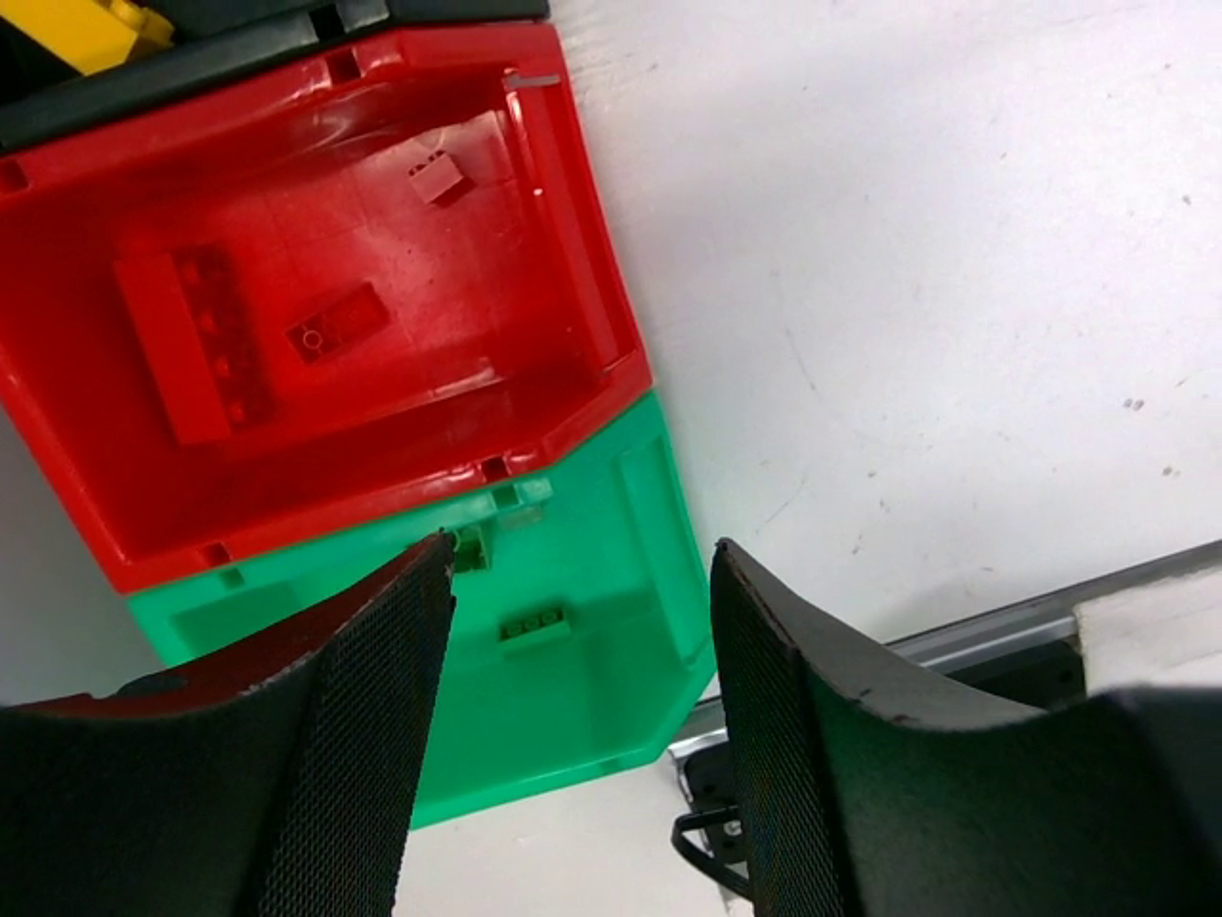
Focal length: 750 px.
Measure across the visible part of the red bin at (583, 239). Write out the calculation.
Physical size ≈ 11.9 cm
Edge pixels: (239, 86), (372, 519)
Size in the image = √((372 - 239)² + (519 - 86)²) = 453 px
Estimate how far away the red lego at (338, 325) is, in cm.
28.6
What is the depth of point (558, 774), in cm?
26.8
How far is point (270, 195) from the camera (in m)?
0.259
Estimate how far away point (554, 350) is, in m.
0.287
